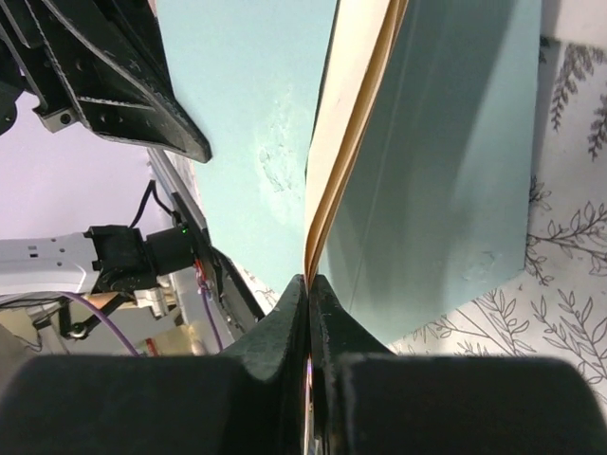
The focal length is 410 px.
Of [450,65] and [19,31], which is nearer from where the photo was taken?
[450,65]

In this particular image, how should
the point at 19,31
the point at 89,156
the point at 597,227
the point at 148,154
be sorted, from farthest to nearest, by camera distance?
the point at 148,154, the point at 89,156, the point at 19,31, the point at 597,227

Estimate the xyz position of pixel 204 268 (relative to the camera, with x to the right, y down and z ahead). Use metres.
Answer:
(-0.141, 0.059, 0.585)

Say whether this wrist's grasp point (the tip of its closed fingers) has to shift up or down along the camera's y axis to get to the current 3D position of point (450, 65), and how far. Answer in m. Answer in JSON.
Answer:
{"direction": "up", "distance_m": 0.070}

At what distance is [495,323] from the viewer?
15.1cm

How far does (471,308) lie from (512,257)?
0.034 meters

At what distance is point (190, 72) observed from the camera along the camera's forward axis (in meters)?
0.183

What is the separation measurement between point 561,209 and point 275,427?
0.349ft

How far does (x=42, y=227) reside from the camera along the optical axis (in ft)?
2.601

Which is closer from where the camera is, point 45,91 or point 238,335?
point 45,91

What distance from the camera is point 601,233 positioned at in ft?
0.358

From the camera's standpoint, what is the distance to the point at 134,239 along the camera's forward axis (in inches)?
22.08

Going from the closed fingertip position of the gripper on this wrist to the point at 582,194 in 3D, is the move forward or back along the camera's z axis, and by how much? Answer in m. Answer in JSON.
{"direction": "back", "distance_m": 0.038}

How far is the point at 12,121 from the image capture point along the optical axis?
298mm

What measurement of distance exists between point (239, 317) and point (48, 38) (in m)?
0.373

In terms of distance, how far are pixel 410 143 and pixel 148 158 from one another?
78.1 cm

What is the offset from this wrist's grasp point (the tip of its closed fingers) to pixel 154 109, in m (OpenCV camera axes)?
(-0.077, -0.079, 0.057)

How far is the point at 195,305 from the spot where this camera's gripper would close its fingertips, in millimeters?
733

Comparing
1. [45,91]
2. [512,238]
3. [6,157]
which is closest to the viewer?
[512,238]

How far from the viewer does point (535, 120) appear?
11.7 centimetres

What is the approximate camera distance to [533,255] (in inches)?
5.09

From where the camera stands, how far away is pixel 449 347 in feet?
0.587

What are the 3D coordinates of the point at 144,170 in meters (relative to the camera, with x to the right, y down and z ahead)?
(-0.325, -0.117, 0.845)

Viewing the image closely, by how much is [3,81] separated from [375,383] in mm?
330

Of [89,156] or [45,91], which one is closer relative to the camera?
[45,91]

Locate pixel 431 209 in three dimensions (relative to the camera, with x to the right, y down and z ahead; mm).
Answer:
(48, -7, 153)

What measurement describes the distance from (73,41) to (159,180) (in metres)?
0.585
